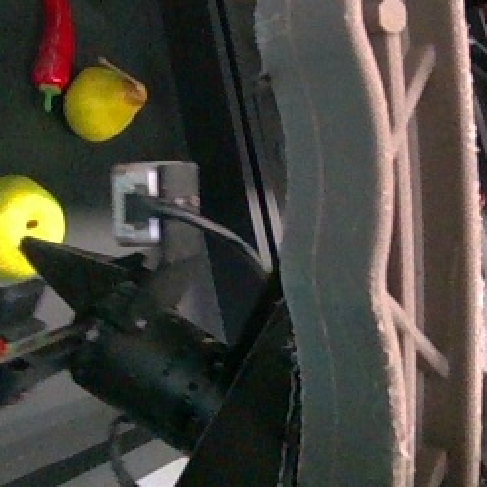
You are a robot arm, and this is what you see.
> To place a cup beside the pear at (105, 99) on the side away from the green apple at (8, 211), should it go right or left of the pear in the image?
Right
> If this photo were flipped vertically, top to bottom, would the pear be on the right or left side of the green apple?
Right
